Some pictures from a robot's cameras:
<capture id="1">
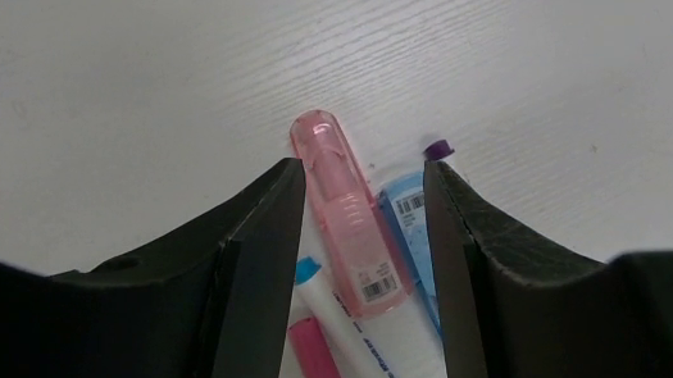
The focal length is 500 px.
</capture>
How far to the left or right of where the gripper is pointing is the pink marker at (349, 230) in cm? 0.7 centimeters to the left
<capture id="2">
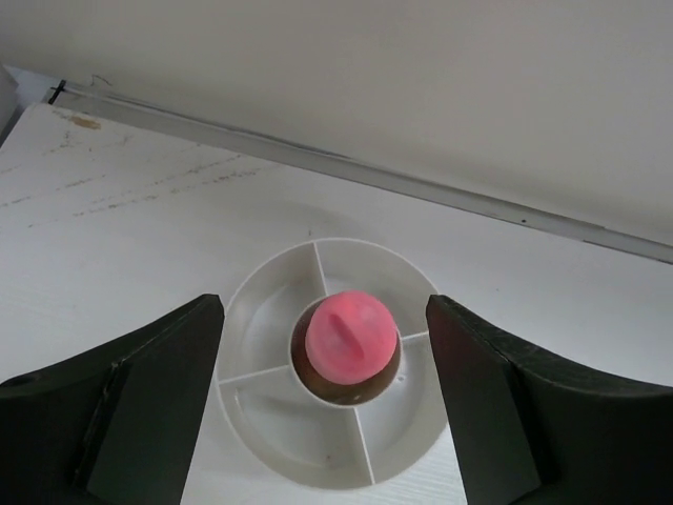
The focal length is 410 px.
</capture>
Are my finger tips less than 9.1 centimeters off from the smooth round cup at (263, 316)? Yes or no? No
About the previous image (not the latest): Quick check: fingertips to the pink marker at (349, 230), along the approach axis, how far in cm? 0.9 centimeters
